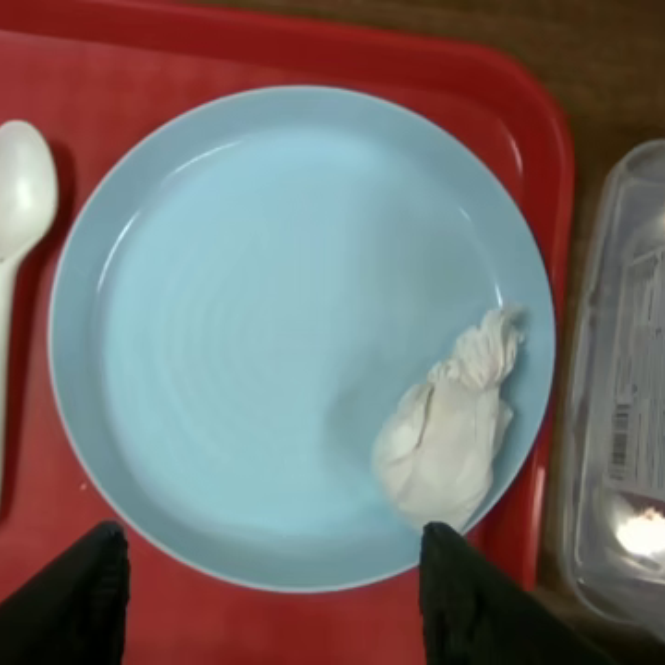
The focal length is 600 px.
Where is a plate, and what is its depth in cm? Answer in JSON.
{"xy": [302, 239], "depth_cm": 24.0}
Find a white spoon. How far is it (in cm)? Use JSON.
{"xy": [13, 202], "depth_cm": 23.7}
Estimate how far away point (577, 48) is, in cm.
25.3
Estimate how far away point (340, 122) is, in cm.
23.2
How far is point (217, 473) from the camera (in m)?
0.232
